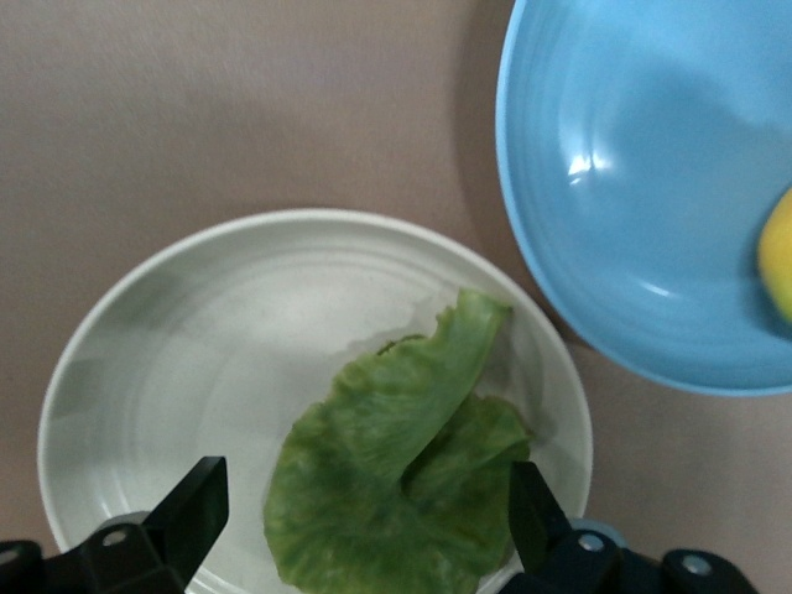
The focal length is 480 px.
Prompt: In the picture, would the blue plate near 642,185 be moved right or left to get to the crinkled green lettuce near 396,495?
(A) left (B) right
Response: (A) left

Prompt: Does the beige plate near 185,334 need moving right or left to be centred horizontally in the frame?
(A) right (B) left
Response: (A) right

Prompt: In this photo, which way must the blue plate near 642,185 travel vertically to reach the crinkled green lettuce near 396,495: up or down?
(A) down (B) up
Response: (A) down

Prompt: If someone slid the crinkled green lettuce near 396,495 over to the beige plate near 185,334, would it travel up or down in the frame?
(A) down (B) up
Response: (B) up

